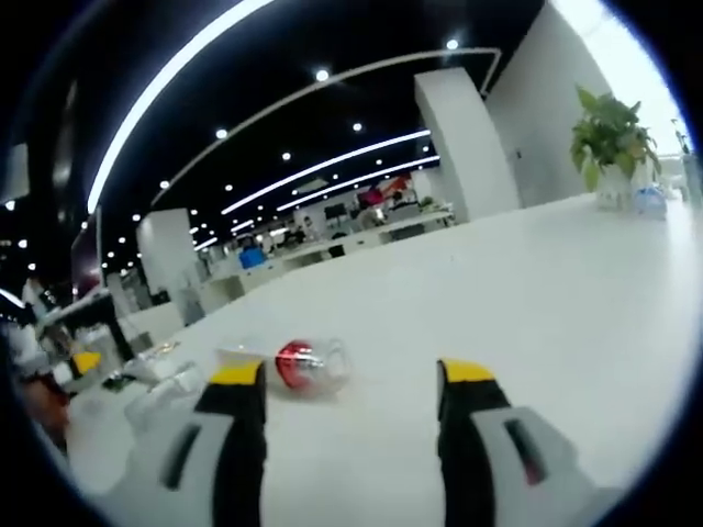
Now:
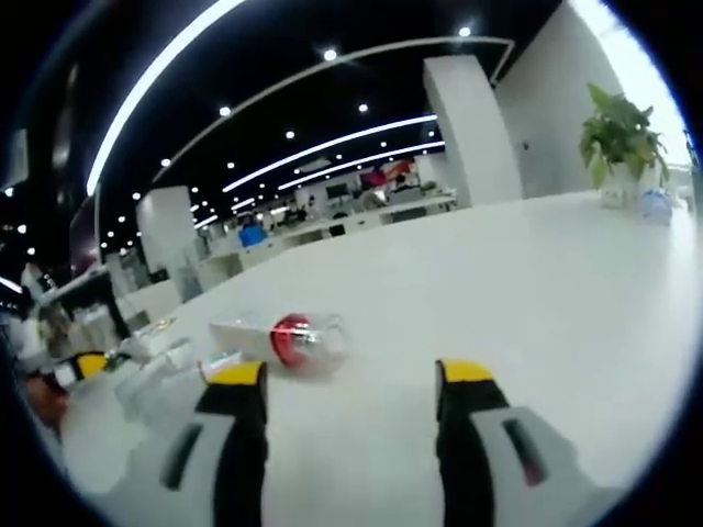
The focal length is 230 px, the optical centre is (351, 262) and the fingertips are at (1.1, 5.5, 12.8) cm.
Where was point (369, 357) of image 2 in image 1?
[372, 377]
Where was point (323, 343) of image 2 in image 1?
[325, 367]
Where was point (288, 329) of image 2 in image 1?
[292, 355]
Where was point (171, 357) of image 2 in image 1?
[179, 380]
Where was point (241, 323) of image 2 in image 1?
[243, 348]
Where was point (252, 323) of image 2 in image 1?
[254, 348]
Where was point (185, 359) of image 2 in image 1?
[192, 382]
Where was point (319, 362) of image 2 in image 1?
[322, 385]
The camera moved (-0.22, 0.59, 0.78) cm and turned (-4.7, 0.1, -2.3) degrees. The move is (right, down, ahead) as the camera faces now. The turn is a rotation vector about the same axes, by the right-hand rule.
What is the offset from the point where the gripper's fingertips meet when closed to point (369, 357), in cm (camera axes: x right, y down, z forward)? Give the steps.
Match in image 1: (372, 377)
Lens distortion: small
Without the rotation = (372, 377) rotated by (4.7, -0.1, 2.3) degrees = (367, 355)
Shift in x = 367 - 369 = -2 px, too small to triangulate
Depth ~ 16.8 cm
Right of the camera ~ 1.4 cm
Down from the camera ~ 7.4 cm
From the fingertips = (right, down, depth) - fingertips = (1.4, 7.4, 16.8) - (1.1, 5.5, 12.8) = (0.3, 1.9, 4.0) cm
Would the fingertips close on that exact spot? no
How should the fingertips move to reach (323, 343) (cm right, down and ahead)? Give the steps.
Match in image 1: (325, 367)
Lens distortion: small
Without the rotation = (325, 367) rotated by (4.7, -0.1, 2.3) degrees = (322, 344)
Shift in x = 322 - 323 = -1 px, too small to triangulate
Depth ~ 15.8 cm
Right of the camera ~ -2.1 cm
Down from the camera ~ 5.9 cm
From the fingertips = (right, down, depth) - fingertips = (-2.1, 5.9, 15.8) - (1.1, 5.5, 12.8) = (-3.2, 0.4, 3.0) cm
Would the fingertips close on that exact spot? no
